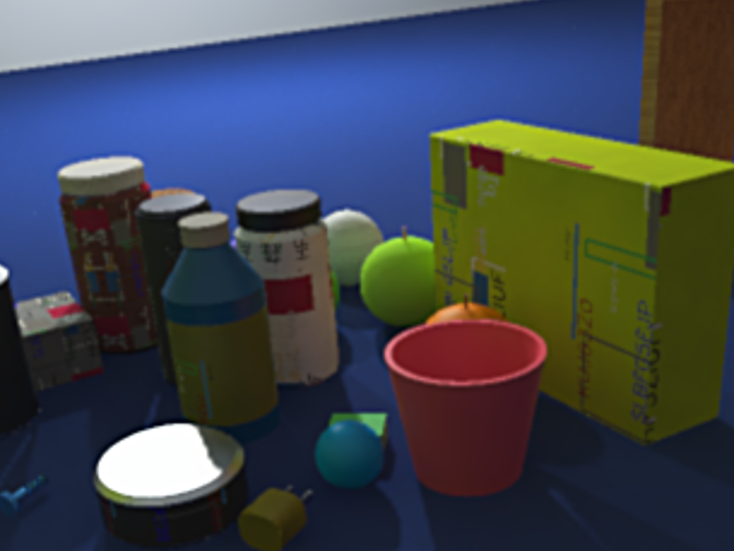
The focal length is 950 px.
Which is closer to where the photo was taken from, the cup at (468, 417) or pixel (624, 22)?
cup at (468, 417)

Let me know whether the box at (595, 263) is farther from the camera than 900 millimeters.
no

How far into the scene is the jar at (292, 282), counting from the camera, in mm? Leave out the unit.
644

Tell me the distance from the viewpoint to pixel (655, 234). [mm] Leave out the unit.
529

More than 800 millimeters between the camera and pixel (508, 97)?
yes

